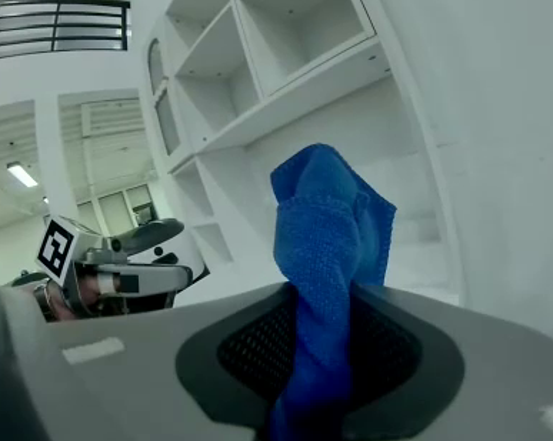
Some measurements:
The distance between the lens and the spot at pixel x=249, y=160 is 920 mm.
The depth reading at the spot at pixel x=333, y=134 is 637 mm.
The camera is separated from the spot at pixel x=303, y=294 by 94 mm.
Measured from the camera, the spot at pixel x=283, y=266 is 100 mm away.
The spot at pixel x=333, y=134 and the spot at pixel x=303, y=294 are 646 mm apart.
